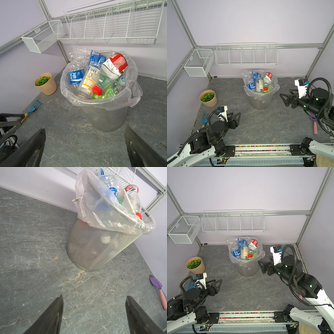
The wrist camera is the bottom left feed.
distance camera to the bin at (98, 248) = 30.7 centimetres
pixel (70, 223) depth value = 56.8 centimetres
pixel (136, 243) z-depth = 87.7 centimetres
spatial distance the bin at (98, 248) to pixel (136, 243) = 74.2 centimetres
range to pixel (120, 325) = 34.5 centimetres
pixel (88, 210) observed depth = 23.4 centimetres
3D dist pixel (88, 210) to pixel (120, 325) = 39.5 centimetres
